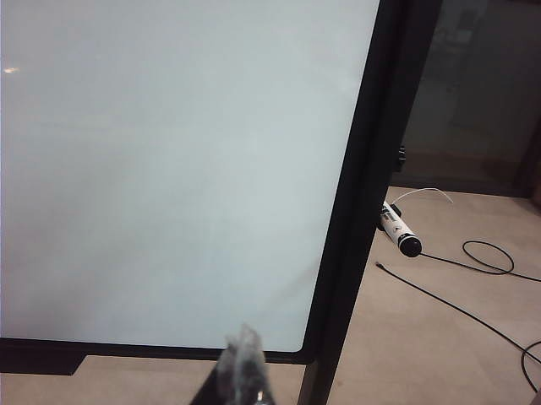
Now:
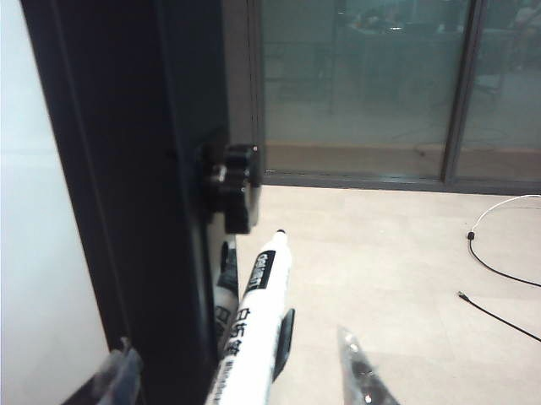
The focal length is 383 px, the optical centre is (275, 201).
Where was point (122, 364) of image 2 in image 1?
on the gripper
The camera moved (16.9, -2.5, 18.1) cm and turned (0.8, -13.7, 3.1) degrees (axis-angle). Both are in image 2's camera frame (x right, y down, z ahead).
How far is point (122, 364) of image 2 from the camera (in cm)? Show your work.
In image 1: it moves with the camera, so can't triangulate
Depth ≈ 8.5 cm
